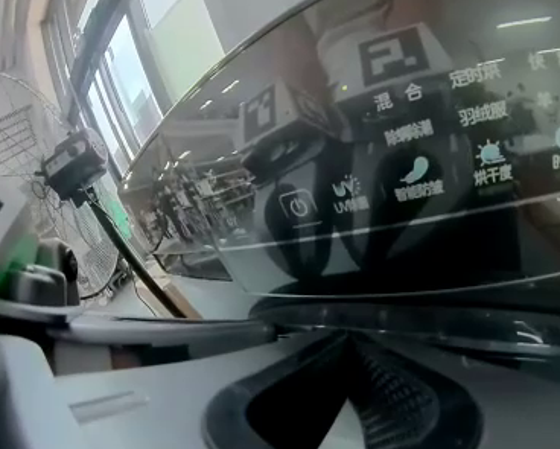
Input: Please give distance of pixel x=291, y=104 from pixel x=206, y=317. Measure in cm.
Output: 34 centimeters
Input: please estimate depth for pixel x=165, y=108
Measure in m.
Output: 1.68 meters
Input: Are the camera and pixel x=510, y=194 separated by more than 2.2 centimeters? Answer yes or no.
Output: yes
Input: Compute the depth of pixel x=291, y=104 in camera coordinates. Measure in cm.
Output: 8 centimeters
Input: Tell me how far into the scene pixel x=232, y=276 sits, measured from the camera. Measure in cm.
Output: 19 centimeters
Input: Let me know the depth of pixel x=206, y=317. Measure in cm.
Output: 34 centimeters
